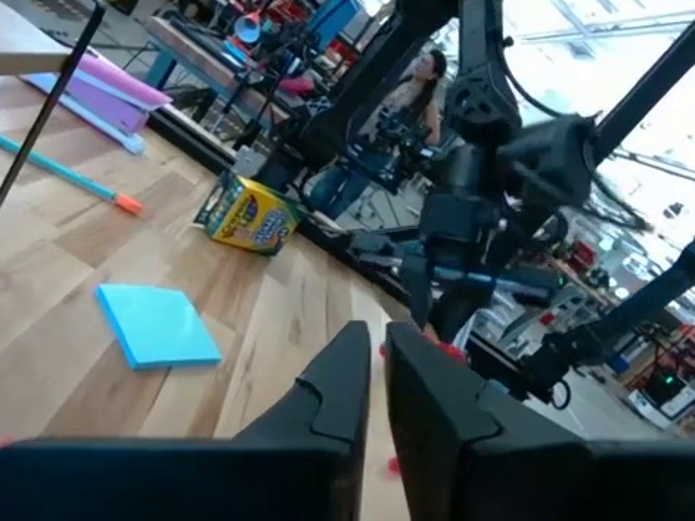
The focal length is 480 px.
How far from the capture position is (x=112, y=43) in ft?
10.67

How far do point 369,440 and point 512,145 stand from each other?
1.047ft

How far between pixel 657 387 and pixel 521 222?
4.38 metres

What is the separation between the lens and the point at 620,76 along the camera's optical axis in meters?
3.92

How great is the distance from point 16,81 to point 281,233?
0.33 m

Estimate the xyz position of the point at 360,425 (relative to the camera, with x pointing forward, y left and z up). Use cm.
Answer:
(6.4, -0.2, -2.2)

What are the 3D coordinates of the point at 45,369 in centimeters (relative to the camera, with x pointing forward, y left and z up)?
(26.8, 17.3, -6.2)

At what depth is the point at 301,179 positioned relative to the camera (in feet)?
2.46

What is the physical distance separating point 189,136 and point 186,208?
0.25 meters

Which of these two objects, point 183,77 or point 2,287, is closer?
point 2,287

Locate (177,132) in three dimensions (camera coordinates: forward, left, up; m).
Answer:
(0.707, 0.252, 0.191)

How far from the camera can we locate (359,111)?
0.69 m

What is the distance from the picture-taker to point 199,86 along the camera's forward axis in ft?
6.12

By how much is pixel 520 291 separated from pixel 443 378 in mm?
377

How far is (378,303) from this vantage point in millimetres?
741

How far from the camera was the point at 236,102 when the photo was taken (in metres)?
1.80

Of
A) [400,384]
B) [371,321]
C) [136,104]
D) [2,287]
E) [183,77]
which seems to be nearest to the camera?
[400,384]

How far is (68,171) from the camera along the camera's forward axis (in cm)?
43.7

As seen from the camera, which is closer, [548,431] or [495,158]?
[548,431]

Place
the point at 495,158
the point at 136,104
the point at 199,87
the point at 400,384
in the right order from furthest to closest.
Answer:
the point at 199,87
the point at 136,104
the point at 495,158
the point at 400,384

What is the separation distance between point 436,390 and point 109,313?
320 mm

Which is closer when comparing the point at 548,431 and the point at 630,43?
the point at 548,431

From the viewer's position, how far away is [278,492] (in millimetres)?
35
